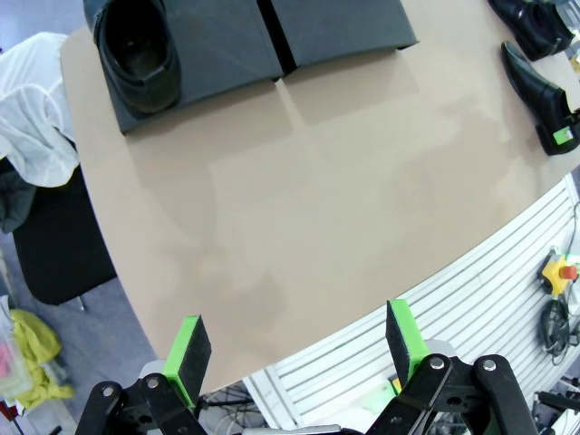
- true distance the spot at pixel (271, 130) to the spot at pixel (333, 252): 19 centimetres
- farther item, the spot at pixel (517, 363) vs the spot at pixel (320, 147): The spot at pixel (517, 363)
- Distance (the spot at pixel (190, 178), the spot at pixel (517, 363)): 87 centimetres
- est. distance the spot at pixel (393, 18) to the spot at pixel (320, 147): 24 centimetres
